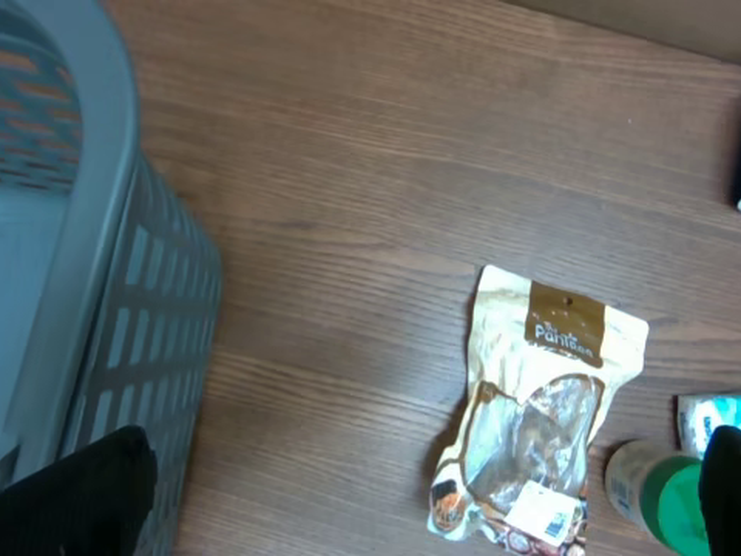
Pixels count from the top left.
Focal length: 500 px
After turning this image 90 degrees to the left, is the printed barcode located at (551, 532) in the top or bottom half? top
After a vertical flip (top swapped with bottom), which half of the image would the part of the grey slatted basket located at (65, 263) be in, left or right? left
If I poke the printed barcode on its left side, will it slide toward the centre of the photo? no
